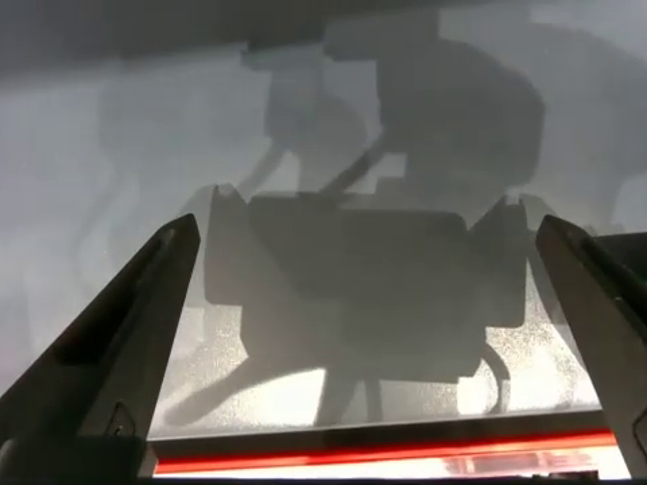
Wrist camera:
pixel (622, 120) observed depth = 0.141 m
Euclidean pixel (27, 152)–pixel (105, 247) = 0.045 m
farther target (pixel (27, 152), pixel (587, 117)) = pixel (27, 152)
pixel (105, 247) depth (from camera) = 0.161 m
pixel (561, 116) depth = 0.143 m
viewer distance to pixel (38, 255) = 0.164 m
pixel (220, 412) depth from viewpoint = 0.157 m
